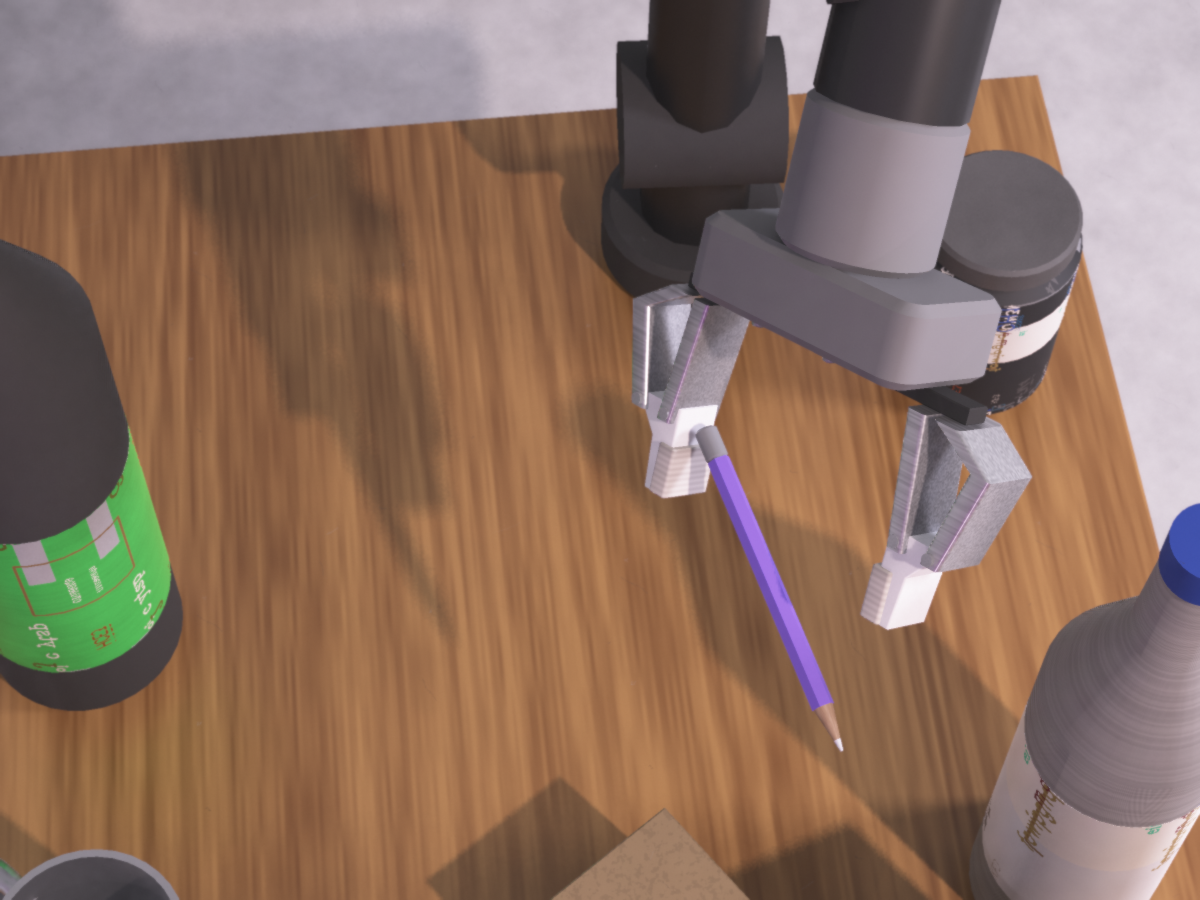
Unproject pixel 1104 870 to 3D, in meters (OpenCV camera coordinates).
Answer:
(0.195, 0.162, 0.933)

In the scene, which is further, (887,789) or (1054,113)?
(1054,113)

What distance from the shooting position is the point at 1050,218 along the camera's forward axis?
1.08 m

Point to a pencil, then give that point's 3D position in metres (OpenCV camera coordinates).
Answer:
(768, 579), at (0.060, 0.046, 0.857)

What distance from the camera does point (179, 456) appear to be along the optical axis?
1148mm

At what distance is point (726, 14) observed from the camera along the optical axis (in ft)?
3.34

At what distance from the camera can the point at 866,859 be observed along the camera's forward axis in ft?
3.43

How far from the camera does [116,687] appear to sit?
107.0 centimetres

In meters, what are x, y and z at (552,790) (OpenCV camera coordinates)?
(-0.021, 0.150, 1.062)

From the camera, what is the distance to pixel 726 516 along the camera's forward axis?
1.13m

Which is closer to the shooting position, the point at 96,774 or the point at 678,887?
the point at 678,887

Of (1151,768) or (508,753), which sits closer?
(1151,768)

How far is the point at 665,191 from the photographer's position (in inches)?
44.95

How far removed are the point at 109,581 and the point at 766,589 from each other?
11.73 inches

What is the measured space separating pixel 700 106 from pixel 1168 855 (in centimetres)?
38.2

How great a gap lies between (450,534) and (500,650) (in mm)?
65

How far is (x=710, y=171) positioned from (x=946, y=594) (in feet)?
0.73

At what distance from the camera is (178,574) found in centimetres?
111.5
